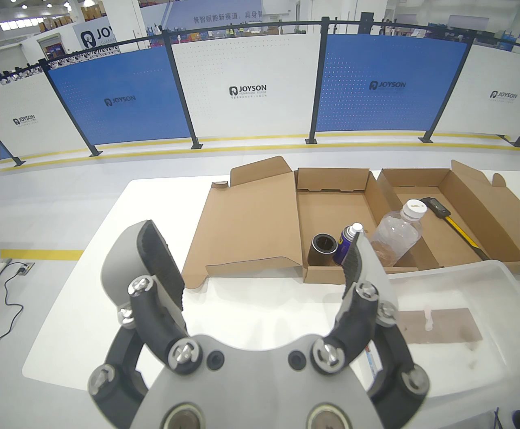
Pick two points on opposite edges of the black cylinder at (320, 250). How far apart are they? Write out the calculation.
Real span ≈ 4.6 cm
Opposite edges: (310, 247), (333, 254)
Span in the image = √((333 - 310)² + (254 - 247)²) = 24 px
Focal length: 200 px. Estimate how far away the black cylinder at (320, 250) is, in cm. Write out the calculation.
Depth = focal length × real span / span in the image = 200 × 4.6 / 24 = 38.3 cm
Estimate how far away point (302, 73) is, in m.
1.950
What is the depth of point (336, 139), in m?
2.423
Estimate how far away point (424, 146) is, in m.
2.238
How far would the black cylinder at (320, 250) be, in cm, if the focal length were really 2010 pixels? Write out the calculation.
Depth = focal length × real span / span in the image = 2010 × 4.6 / 24 = 385.2 cm
